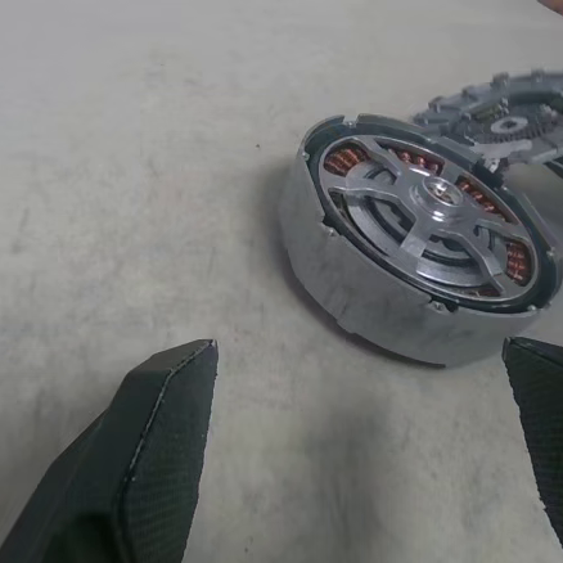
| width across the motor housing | 9 centimetres |
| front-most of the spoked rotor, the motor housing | the motor housing |
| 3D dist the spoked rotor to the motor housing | 3 centimetres |
